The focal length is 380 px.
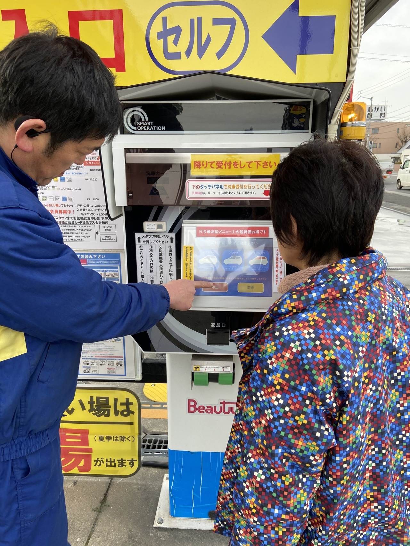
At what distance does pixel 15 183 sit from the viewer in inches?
38.5

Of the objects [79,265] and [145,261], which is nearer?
[79,265]

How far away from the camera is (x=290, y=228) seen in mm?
946

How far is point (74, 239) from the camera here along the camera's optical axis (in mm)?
2055

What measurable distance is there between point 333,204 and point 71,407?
197 centimetres

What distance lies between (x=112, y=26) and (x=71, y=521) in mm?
2696

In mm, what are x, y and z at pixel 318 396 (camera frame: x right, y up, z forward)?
(239, -261, 798)

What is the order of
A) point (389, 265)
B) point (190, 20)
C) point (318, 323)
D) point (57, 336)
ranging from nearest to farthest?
1. point (318, 323)
2. point (57, 336)
3. point (190, 20)
4. point (389, 265)

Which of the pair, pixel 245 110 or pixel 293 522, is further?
pixel 245 110

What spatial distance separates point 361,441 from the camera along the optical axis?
868 mm

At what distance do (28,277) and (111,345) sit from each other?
1.30 metres

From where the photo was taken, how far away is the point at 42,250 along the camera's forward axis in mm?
952

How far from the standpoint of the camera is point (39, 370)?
3.55 ft

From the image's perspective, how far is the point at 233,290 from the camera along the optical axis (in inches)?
59.2

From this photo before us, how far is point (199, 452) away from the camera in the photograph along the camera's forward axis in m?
1.97

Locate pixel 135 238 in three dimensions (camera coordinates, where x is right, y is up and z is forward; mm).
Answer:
(-280, 140, 1521)

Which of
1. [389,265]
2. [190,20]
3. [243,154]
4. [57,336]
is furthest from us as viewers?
[389,265]

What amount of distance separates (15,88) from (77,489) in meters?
2.43

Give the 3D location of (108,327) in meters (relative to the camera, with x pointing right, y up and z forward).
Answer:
(-0.28, -0.16, 1.09)

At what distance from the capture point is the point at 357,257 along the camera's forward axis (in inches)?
34.4

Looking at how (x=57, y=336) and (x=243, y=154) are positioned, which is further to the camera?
(x=243, y=154)

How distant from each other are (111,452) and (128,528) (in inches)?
16.6

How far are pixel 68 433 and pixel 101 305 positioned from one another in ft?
5.22
